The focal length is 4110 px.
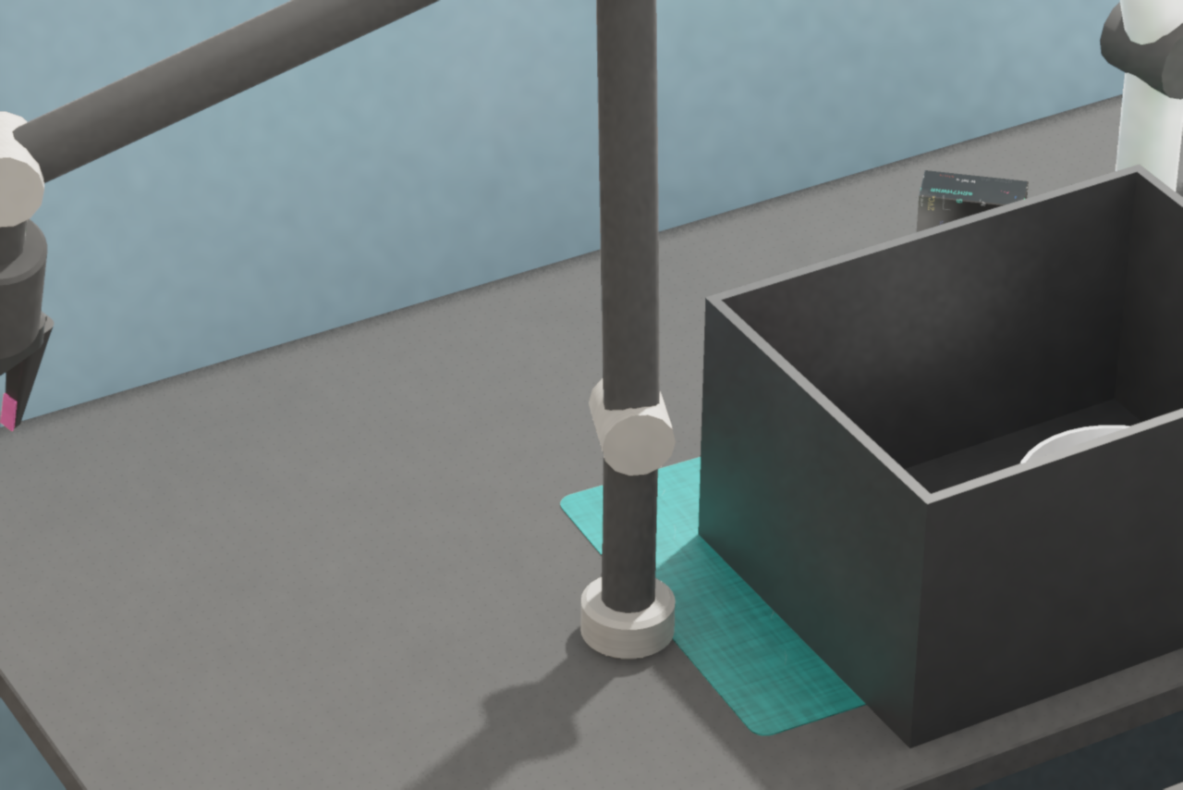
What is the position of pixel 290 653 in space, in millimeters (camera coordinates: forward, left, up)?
(3074, 225, -193)

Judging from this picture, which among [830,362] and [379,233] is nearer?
[830,362]

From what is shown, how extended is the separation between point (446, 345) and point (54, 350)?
13.07 inches

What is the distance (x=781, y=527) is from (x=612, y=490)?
147 mm

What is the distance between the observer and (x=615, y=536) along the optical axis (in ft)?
9.914

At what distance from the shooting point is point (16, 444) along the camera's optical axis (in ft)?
10.802

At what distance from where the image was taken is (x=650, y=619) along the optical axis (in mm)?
3054

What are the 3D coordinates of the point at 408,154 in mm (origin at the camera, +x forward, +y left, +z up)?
(3382, 151, 198)

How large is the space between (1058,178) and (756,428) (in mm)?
690

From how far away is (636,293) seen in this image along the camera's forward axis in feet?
9.508

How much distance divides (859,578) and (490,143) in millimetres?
621

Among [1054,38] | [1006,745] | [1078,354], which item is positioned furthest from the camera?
[1054,38]

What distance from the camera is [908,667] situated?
2955mm

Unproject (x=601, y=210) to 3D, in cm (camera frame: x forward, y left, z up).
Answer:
(287.4, -0.7, 12.9)

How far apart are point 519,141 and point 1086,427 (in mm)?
554

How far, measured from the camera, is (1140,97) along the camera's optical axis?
3482mm

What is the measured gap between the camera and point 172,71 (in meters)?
2.689

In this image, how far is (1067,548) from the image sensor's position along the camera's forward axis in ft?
9.719

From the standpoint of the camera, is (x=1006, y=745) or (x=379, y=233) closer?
(x=1006, y=745)

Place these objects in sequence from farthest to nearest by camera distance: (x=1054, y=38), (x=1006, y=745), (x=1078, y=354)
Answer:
(x=1054, y=38)
(x=1078, y=354)
(x=1006, y=745)

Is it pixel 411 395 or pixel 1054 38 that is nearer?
pixel 411 395

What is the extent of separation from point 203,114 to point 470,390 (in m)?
0.321

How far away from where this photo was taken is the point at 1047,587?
9.757 feet
